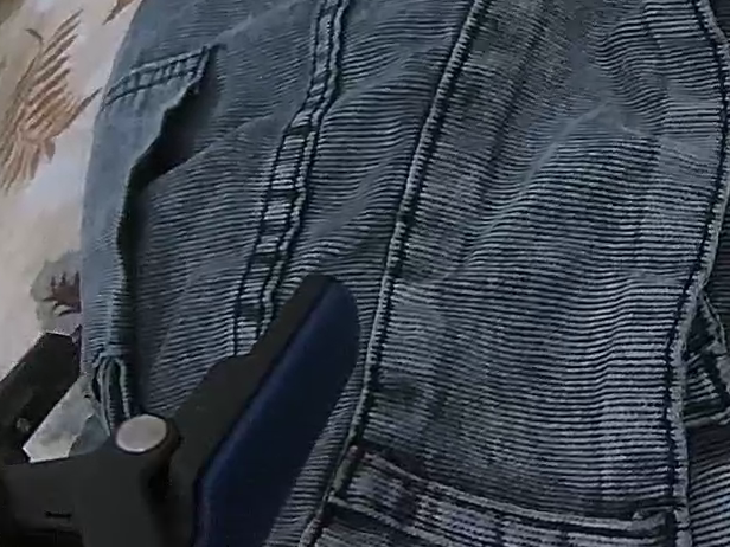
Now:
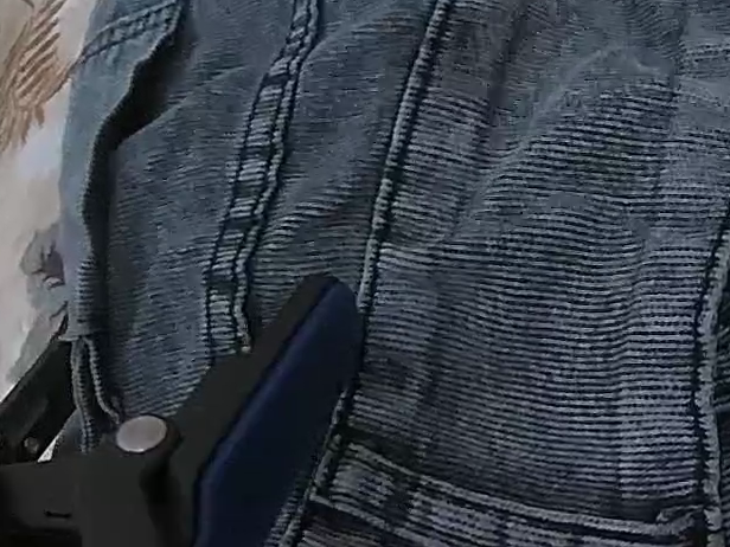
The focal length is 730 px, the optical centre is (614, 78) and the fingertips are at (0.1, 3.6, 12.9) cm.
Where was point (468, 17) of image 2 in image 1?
[473, 80]
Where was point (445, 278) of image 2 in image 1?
[450, 311]
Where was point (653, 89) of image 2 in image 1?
[636, 148]
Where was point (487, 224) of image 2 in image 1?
[488, 263]
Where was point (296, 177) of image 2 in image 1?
[318, 218]
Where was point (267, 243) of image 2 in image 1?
[291, 276]
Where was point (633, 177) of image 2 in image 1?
[617, 224]
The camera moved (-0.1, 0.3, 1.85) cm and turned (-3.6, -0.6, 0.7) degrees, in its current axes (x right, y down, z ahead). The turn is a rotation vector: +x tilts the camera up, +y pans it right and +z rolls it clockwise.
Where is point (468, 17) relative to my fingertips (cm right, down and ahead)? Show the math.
In image 1: (473, 80)
Lens distortion: too large to triangulate
Estimated depth: about 14.4 cm
Right of the camera = (x - centre x) * depth / focal length = (468 - 614) * 14.4 / 730 = -2.9 cm
Down from the camera = (y - centre y) * depth / focal length = (17 - 78) * 14.4 / 730 = -1.2 cm
Offset = (right, down, depth) - fingertips = (-2.9, -1.2, 14.4) - (0.1, 3.6, 12.9) = (-3.0, -4.8, 1.5) cm
Is that point where the fingertips would close? no
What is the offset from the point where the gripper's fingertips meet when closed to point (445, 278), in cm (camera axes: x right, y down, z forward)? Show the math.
In image 1: (450, 311)
Lens distortion: too large to triangulate
Estimated depth: about 12.0 cm
Right of the camera: about -2.9 cm
Down from the camera: about 3.5 cm
Offset = (right, down, depth) - fingertips = (-2.9, 3.5, 12.0) - (0.1, 3.6, 12.9) = (-3.0, -0.1, -0.9) cm
Is that point where the fingertips would close? maybe
